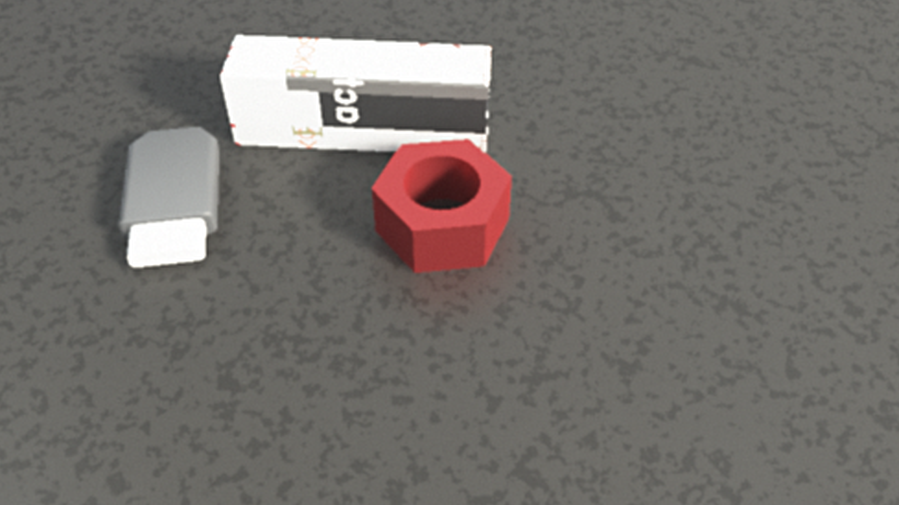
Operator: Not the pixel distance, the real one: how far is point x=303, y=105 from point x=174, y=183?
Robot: About 0.04 metres
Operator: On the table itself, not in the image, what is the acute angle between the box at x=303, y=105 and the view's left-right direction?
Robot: About 4 degrees
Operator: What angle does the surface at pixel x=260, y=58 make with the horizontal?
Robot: About 0 degrees
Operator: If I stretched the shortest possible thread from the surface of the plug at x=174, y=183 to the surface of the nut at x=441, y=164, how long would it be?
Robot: About 0.04 metres
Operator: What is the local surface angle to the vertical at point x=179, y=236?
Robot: About 90 degrees
